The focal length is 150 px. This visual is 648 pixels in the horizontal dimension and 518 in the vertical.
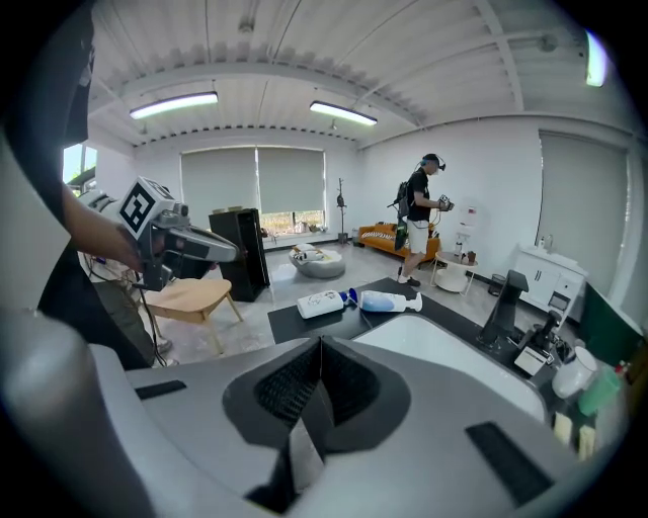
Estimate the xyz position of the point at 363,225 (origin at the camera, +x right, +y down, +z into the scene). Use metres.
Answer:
(1.209, -1.107, 4.393)

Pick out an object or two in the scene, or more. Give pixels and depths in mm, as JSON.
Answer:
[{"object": "bottle", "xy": [389, 300], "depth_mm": 383}]

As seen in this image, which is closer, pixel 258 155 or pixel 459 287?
pixel 459 287

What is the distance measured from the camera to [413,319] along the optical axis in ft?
1.271

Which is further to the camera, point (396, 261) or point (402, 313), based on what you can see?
point (396, 261)

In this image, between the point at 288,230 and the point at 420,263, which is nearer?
the point at 420,263

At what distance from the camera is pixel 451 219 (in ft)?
7.483

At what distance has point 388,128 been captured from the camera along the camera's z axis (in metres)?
2.680

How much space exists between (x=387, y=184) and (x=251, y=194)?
3255 millimetres

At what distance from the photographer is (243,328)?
1.302 metres

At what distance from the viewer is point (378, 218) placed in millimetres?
3888

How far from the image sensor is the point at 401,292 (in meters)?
0.497

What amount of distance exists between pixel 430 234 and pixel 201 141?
5206 millimetres

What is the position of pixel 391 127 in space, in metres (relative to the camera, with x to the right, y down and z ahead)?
(1.523, -3.015, 2.604)

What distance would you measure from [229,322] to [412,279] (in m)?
2.319

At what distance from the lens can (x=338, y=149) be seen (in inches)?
140.00

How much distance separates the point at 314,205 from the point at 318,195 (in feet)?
0.964

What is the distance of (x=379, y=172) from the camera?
11.395ft
